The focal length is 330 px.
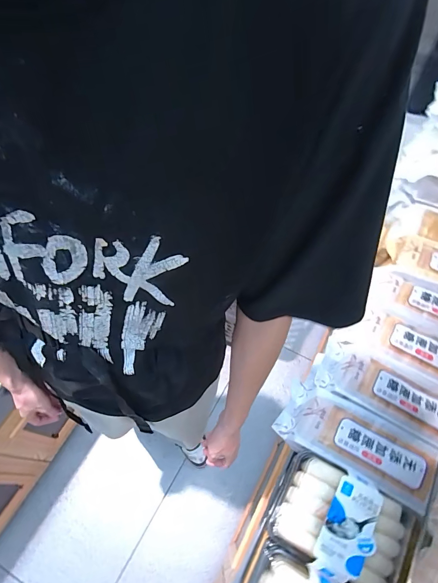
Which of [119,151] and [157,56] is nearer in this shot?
[157,56]

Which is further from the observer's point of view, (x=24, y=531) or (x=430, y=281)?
(x=24, y=531)

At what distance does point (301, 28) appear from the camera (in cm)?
15.8

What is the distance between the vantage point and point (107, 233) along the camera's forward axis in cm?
22.5

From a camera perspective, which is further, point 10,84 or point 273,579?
point 273,579

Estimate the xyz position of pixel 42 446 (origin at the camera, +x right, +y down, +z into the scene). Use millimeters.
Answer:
(-567, 505, 964)

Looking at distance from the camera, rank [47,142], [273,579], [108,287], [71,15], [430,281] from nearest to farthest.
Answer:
[71,15], [47,142], [108,287], [273,579], [430,281]

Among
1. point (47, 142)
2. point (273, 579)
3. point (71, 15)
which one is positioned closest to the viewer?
point (71, 15)

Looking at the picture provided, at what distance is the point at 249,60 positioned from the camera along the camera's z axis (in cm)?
16.5

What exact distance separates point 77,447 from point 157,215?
3.846ft

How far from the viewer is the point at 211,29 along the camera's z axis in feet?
0.522

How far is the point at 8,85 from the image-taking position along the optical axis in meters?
0.161

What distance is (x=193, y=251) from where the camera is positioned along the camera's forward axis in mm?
247

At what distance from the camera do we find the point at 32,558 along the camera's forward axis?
36.82 inches

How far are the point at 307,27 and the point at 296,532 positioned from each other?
22.79 inches

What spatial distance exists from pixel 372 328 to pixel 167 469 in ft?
2.883

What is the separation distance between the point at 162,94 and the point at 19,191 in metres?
0.103

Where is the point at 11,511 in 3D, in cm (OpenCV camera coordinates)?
(-67.1, 71.6, 93.6)

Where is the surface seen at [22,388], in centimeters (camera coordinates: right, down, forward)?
(-30.8, 15.6, 48.4)

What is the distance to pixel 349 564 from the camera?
1.392 feet

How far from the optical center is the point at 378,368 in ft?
2.022

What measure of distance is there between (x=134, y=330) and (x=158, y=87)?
23.0 centimetres

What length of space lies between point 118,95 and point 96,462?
4.097ft
